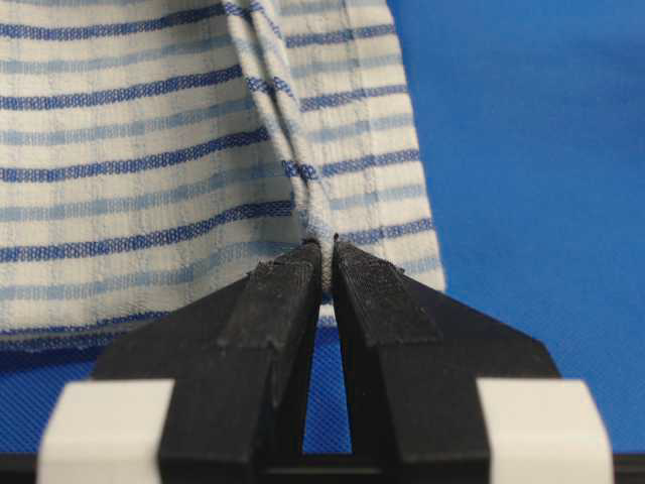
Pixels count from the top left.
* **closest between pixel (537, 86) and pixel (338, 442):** pixel (338, 442)
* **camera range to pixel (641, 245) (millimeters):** 211
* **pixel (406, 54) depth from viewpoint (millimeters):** 233
